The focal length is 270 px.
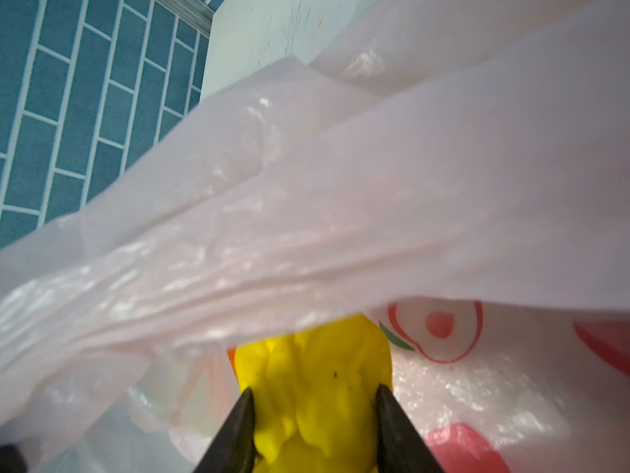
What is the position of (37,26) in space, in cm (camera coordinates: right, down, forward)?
(-39.5, -27.9, 38.6)

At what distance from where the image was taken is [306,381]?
3.19 inches

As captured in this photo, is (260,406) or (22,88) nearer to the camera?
(260,406)

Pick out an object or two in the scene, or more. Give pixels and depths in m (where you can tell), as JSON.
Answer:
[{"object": "lumpy yellow fake fruit", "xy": [312, 369], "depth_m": 0.083}, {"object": "bag", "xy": [337, 205]}, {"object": "orange fruit", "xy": [237, 356], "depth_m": 0.093}]

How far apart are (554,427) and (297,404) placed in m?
0.11

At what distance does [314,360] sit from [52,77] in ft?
1.83

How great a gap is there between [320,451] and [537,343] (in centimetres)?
10.5

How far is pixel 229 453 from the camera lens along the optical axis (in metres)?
0.06

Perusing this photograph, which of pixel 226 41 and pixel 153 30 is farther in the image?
pixel 153 30

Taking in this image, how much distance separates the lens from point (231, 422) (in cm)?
7.3

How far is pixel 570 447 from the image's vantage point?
0.339 feet

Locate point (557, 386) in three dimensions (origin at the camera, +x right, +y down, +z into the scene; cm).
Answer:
(10.1, 5.8, 10.9)

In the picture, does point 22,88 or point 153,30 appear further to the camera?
point 153,30

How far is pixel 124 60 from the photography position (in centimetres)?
45.0

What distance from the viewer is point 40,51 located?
387 mm

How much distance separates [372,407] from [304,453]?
0.02m

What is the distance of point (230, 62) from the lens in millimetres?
412

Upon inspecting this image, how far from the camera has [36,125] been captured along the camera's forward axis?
38.3 cm
